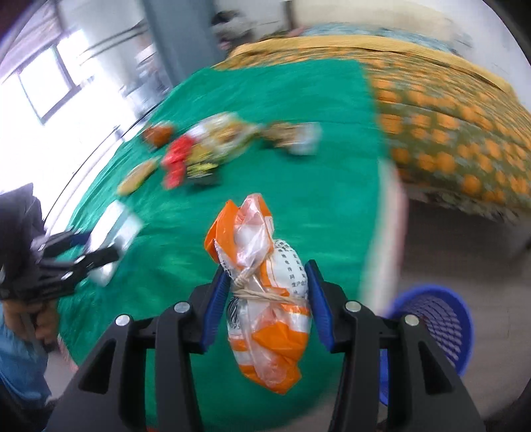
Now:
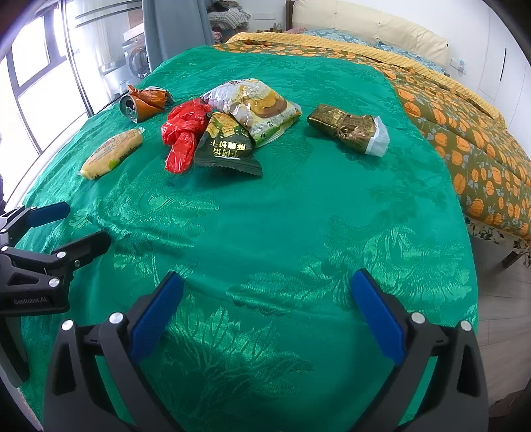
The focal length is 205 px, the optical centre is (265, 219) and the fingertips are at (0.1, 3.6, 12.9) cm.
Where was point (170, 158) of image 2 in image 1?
[168, 180]
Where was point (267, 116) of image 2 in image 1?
[231, 140]
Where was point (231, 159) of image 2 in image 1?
[203, 176]
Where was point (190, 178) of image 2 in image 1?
[182, 189]
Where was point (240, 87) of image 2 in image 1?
[211, 123]
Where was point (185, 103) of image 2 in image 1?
[181, 137]
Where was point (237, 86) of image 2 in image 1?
[210, 123]
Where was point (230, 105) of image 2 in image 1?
[205, 137]
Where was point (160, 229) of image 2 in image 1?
[162, 220]
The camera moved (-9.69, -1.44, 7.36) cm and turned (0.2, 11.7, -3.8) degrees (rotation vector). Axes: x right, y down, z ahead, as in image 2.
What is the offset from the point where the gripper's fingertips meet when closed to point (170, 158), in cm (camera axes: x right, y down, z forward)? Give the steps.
In image 1: (168, 180)
Lens distortion: too large to triangulate
Depth by eye ≈ 14.5 cm
Right of the camera ≈ -7.5 cm
Down from the camera ≈ -4.9 cm
From the fingertips = (right, down, depth) - fingertips = (-7.5, -4.9, 14.5) - (0.1, 3.6, 12.9) = (-7.6, -8.5, 1.6) cm
Between the fingers? no
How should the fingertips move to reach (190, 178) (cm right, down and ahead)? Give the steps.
In image 1: (182, 189)
Lens distortion: too large to triangulate
Depth by eye ≈ 15.8 cm
Right of the camera ≈ -6.2 cm
Down from the camera ≈ -3.3 cm
From the fingertips = (right, down, depth) - fingertips = (-6.2, -3.3, 15.8) - (0.1, 3.6, 12.9) = (-6.3, -6.9, 2.9) cm
Between the fingers? no
